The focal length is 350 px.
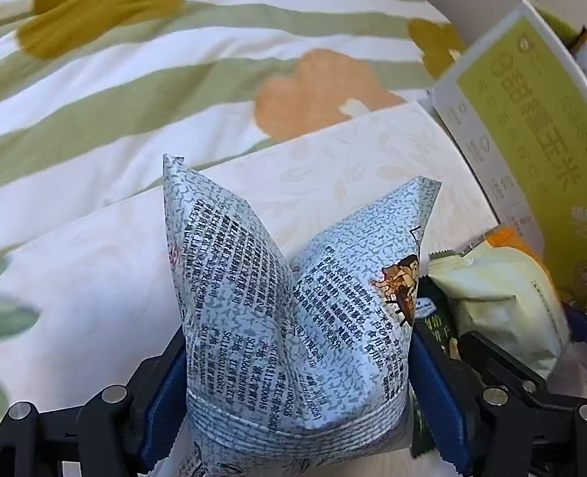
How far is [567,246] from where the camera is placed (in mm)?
200

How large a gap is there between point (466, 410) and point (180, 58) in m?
0.460

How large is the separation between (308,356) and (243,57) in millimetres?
452

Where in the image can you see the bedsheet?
(89, 287)

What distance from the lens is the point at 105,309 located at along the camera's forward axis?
0.135 metres

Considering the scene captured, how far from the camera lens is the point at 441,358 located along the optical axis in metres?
0.087

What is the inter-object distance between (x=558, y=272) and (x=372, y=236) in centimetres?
20.4

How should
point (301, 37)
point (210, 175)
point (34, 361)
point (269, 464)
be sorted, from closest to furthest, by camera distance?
point (269, 464) < point (34, 361) < point (210, 175) < point (301, 37)

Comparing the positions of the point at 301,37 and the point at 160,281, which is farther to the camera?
the point at 301,37

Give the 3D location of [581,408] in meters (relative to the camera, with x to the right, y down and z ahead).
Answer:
(0.073, 0.044, 0.060)

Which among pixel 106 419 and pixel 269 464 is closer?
pixel 106 419

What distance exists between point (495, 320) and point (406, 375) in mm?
101

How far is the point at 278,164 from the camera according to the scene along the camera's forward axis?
20.3 cm

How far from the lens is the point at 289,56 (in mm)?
489

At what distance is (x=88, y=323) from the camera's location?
130mm

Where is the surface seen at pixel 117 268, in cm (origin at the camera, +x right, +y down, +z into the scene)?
(-7.9, 1.3, 14.5)

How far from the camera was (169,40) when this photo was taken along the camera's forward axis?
396mm

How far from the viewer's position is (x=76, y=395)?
0.115 meters
